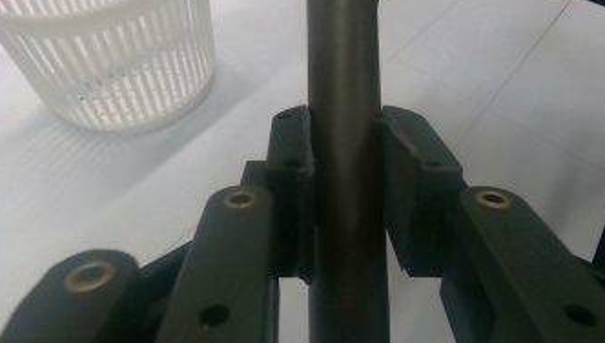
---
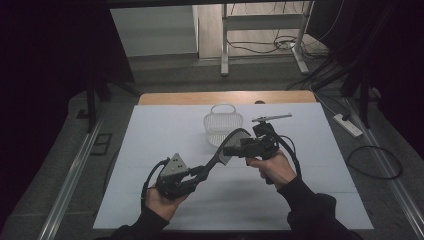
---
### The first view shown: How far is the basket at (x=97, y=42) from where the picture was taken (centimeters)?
Roughly 21.7 centimeters

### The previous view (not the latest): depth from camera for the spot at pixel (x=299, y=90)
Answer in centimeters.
Roughly 31.6 centimeters

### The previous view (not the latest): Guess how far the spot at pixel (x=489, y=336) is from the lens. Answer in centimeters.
Roughly 6.1 centimeters

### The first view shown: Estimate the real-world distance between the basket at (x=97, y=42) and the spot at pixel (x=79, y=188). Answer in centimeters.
Roughly 9.1 centimeters

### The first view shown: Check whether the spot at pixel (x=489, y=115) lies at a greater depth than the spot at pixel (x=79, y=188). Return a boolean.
True

